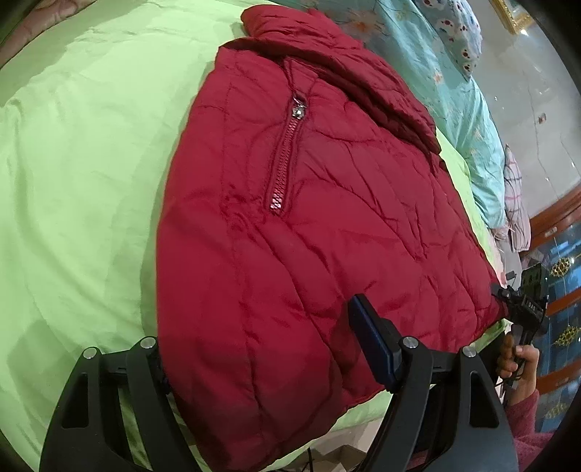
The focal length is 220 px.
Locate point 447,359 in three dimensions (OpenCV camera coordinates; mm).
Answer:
(67, 48, 61)

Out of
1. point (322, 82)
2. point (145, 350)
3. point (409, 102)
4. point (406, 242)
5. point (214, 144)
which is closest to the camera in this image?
point (145, 350)

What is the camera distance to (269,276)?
0.320ft

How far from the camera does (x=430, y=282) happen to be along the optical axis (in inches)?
6.58

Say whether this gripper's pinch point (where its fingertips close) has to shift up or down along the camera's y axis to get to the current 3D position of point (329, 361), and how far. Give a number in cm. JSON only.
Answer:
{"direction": "down", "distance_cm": 2.3}

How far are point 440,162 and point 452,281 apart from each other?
0.294 metres

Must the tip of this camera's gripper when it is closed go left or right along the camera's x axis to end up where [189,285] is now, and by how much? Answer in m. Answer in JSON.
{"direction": "left", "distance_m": 0.034}

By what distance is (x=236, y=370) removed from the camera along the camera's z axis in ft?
0.238

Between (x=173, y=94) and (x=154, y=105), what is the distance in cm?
2.2

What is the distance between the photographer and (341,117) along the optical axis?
198 mm

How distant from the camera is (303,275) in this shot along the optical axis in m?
0.105

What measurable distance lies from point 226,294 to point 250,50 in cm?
24.8

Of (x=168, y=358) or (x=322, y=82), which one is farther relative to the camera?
(x=322, y=82)

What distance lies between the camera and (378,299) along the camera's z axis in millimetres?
123

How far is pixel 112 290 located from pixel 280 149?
0.415 feet

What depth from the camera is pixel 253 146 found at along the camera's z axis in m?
0.127

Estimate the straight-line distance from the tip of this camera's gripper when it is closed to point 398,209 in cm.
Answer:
13.1

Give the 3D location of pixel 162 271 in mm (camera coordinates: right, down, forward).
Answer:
(-47, 13, 79)

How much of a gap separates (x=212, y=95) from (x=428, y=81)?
728 millimetres

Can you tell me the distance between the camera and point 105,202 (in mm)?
94

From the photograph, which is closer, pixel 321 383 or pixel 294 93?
pixel 321 383

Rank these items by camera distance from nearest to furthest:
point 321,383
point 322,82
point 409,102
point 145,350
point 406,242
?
1. point 145,350
2. point 321,383
3. point 406,242
4. point 322,82
5. point 409,102

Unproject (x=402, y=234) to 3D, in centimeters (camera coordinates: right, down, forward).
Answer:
(10.0, -0.4, 16.7)

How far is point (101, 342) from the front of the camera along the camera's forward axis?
0.072 meters

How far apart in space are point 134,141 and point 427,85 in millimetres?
791

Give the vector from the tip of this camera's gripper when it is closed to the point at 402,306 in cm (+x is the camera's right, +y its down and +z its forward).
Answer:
(8.3, 1.2, 0.3)

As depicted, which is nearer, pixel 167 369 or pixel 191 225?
pixel 167 369
